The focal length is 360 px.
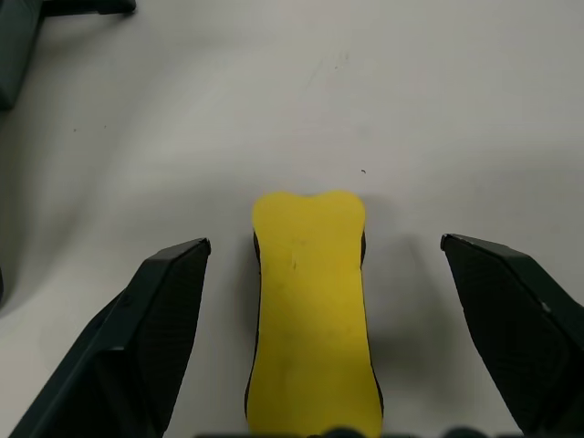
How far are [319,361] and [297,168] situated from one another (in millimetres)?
80

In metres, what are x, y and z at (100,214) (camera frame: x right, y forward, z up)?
(-0.072, 0.139, 0.001)

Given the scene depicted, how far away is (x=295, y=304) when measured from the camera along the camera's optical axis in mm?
101

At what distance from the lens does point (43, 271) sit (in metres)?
0.128

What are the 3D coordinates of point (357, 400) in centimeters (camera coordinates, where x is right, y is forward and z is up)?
(1.7, 8.9, -4.5)

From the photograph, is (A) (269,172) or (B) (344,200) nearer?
(B) (344,200)

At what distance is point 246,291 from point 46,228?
0.267 ft

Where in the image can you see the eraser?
[310, 301]

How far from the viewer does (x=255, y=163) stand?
0.150m

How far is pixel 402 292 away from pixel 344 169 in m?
0.055

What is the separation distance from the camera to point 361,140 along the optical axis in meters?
0.155

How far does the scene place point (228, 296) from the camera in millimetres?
121

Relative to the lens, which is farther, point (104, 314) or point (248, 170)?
point (248, 170)

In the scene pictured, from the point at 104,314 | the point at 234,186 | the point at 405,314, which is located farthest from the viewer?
the point at 234,186

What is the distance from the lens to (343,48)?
183mm

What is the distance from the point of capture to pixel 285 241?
0.110 metres

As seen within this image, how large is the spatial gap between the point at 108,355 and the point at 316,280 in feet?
0.195

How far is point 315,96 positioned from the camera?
0.168 meters
